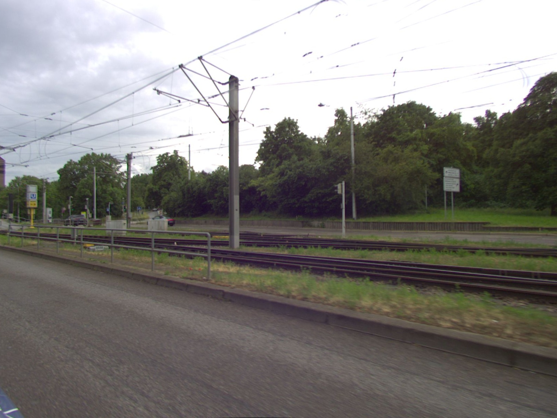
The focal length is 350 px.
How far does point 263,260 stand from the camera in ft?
34.2

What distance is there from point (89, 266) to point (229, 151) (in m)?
7.72

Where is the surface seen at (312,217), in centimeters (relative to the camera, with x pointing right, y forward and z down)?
(350, 3620, 89)

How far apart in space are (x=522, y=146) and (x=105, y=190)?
74478 millimetres

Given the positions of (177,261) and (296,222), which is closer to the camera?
(177,261)

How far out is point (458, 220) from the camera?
26309mm

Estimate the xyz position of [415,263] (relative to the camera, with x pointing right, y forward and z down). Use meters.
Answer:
(4.06, 10.61, 1.59)

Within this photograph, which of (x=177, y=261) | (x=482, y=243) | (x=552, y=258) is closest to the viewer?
(x=177, y=261)

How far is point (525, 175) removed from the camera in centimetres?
2867

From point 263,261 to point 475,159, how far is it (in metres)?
43.4

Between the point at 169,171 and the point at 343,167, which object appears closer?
the point at 343,167

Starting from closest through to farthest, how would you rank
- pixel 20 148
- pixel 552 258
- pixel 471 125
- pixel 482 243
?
pixel 552 258
pixel 482 243
pixel 20 148
pixel 471 125

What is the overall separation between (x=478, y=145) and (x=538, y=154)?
22.5m

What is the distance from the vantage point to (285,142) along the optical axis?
46502 mm

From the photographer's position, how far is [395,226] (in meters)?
27.9

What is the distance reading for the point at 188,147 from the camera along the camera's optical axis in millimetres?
47866

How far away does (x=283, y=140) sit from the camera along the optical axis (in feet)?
152

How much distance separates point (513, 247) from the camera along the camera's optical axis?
15427mm

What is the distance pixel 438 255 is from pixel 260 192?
2855cm

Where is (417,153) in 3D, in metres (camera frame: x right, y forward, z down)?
(15.40, 39.69, -6.04)

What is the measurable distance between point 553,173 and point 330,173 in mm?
16836

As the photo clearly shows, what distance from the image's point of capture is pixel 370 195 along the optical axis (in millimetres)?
30648
